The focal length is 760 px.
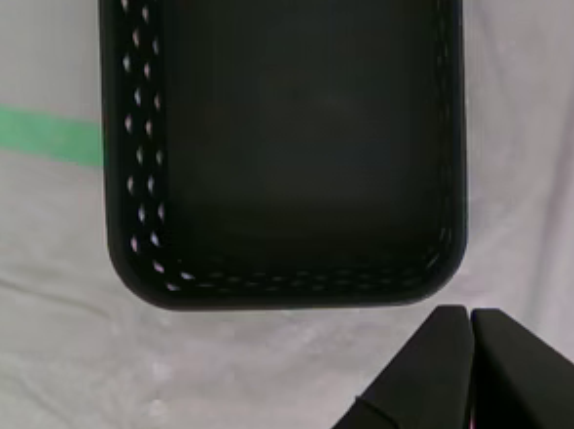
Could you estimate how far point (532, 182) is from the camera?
12.92 inches

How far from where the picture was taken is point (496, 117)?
0.33 metres

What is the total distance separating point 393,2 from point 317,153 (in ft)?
0.24

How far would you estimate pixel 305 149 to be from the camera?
1.121 feet

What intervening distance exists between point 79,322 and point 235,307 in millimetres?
103

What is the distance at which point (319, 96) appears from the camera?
0.34 m

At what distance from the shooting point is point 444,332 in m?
0.09

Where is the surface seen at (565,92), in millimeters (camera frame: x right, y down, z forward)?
(124, -54, 324)

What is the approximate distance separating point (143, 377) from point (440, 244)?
149 mm

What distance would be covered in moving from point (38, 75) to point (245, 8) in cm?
9.8

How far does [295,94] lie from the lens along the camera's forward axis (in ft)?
1.12

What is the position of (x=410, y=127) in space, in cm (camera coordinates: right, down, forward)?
(5.5, -3.9, 33.4)

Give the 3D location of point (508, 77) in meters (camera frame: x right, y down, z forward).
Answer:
(0.098, -0.061, 0.327)

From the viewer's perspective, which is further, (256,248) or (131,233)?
(256,248)

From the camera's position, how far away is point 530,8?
0.32 metres

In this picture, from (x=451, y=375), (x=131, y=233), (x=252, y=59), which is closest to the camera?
(x=451, y=375)

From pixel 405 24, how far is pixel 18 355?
231 millimetres

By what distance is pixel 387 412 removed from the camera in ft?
0.23

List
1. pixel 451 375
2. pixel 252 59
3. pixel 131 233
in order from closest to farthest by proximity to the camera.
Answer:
pixel 451 375, pixel 131 233, pixel 252 59

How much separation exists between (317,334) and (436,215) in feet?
0.25

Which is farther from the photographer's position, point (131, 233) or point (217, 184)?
point (217, 184)

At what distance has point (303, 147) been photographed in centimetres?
34.2

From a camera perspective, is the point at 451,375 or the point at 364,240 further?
the point at 364,240
